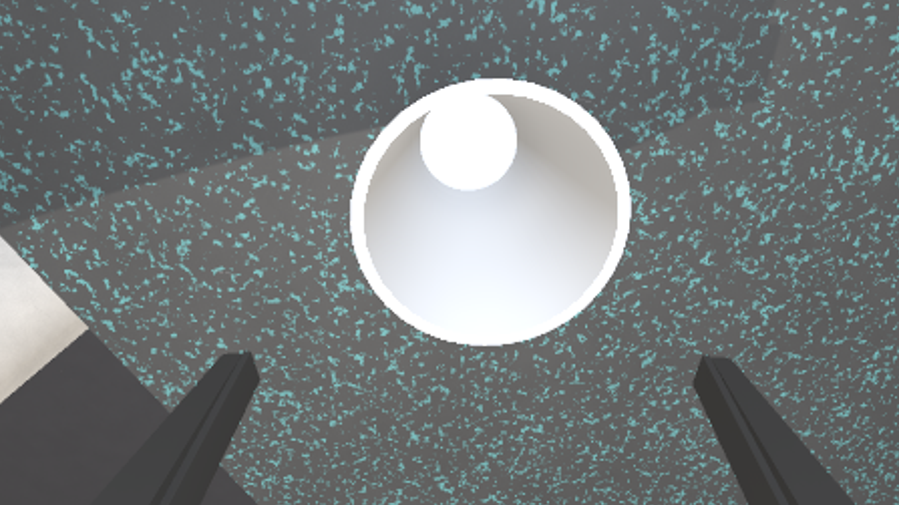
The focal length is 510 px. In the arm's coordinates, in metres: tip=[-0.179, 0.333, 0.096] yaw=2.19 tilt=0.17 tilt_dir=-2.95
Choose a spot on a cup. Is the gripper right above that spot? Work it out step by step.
Cup: pixel (489, 212)
Where the gripper would land: (455, 191)
Gap right in the image ≈ 0.013 m
Gap up in the image ≈ -0.003 m
Image right, in the arm's axes = (cos(yaw), sin(yaw)) = (cos(2.19), sin(2.19)) = (-0.580, 0.814)
Image up, in the arm's axes = (-sin(yaw), cos(yaw)) = (-0.814, -0.580)
Move = gap right × image right + gap up × image up = 0.013 × (-0.580, 0.814) + (-0.003) × (-0.814, -0.580) = (-0.005, 0.012) m
New position = tip + move = (-0.179, 0.333) + (-0.005, 0.012) = (-0.184, 0.345) m
Distance to move = √((-0.005)² + 0.012²) = 0.013 m
Lined up (within 0.02 m)? 0.013 < 0.02, so yes
